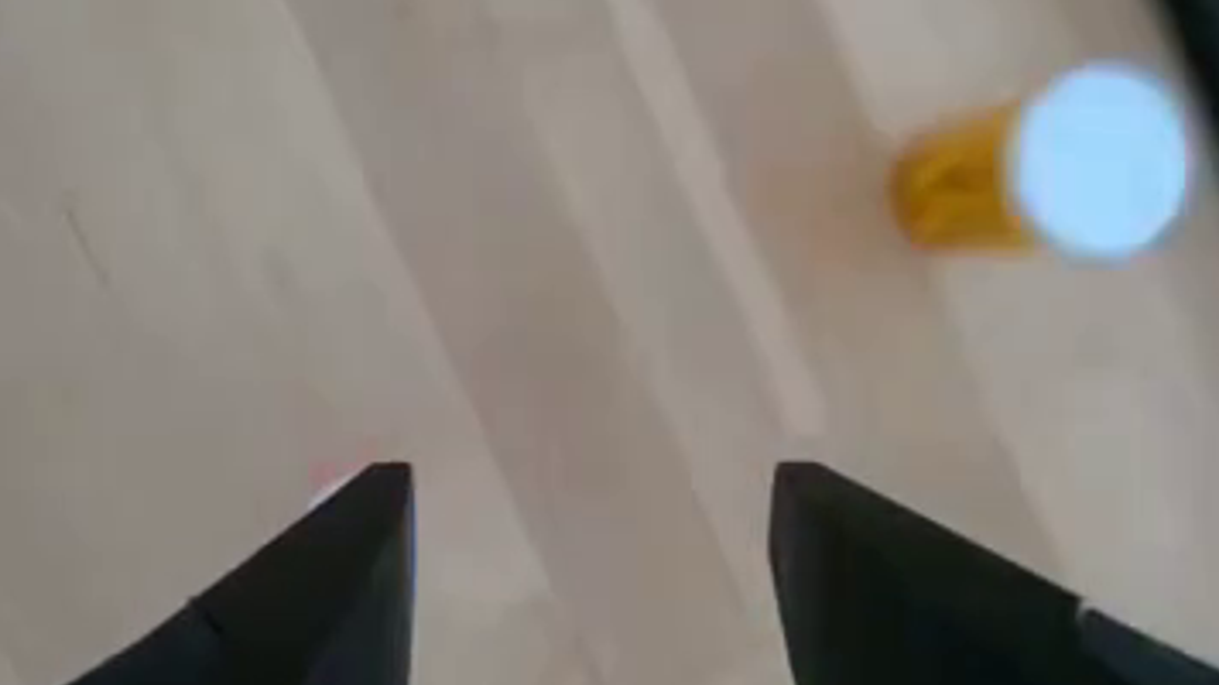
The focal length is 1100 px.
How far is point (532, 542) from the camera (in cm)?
30.9
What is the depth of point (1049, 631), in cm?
7.0
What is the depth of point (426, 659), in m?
0.305
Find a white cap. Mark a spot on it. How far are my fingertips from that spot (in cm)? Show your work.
Where the fingertips would meet: at (580, 517), depth ≈ 10.9 cm
White cap: at (1100, 131), depth ≈ 26.2 cm
Forward = object depth − fingertip depth = 26.2 − 10.9 = 15.3 cm
Right of the fingertips ≈ 14.0 cm
Down from the fingertips ≈ -6.6 cm
Total distance = √(forward² + right² + down²) = √(15.3² + 14.0² + (-6.6)²) = 21.8 cm
